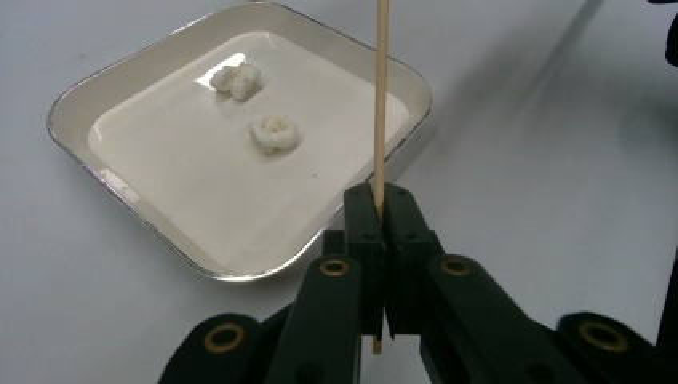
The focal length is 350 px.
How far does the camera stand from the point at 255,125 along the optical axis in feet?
0.57

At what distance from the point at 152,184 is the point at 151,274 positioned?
45 millimetres

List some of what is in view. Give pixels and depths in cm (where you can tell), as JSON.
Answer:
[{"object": "shallow silver tray", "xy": [103, 88], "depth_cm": 18.3}, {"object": "thin wooden skewer", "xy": [381, 96]}]

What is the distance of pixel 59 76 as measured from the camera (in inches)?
8.07

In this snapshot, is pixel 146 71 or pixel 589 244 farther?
pixel 146 71

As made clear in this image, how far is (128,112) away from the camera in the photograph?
18.8cm

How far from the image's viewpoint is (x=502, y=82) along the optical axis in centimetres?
21.9

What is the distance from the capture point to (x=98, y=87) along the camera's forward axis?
7.11 inches

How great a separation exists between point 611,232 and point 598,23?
0.19 m

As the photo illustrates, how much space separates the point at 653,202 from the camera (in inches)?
6.78

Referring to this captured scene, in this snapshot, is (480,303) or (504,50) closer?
(480,303)

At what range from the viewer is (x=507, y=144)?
0.19 m

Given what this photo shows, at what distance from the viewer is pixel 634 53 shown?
24.1 centimetres

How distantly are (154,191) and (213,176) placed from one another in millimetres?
27

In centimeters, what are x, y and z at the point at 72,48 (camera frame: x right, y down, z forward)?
(-17.0, -9.1, 21.9)

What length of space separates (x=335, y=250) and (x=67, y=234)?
0.14m

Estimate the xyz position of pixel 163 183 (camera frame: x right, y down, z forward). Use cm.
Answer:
(-8.4, -0.4, 16.5)

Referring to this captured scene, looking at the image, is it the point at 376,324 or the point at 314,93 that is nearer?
the point at 376,324
